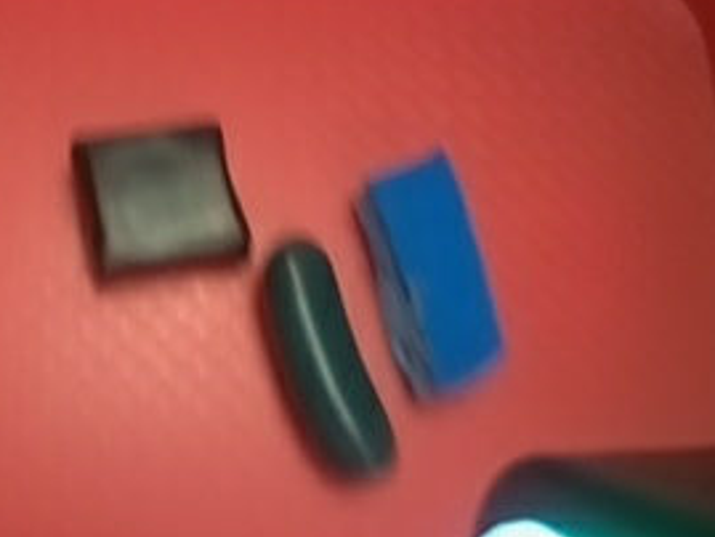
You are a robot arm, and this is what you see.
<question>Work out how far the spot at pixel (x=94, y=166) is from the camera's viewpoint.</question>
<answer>About 0.248 metres from the camera.</answer>
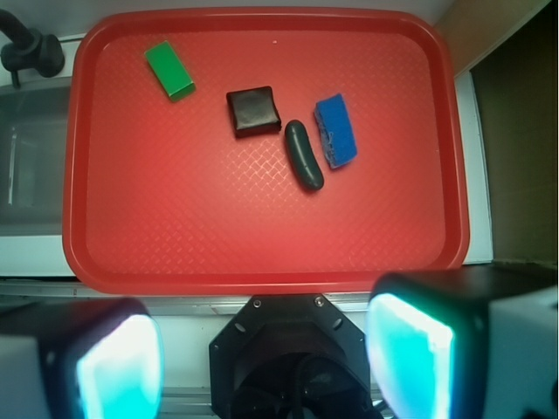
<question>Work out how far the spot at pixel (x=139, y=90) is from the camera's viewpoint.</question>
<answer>About 0.301 metres from the camera.</answer>
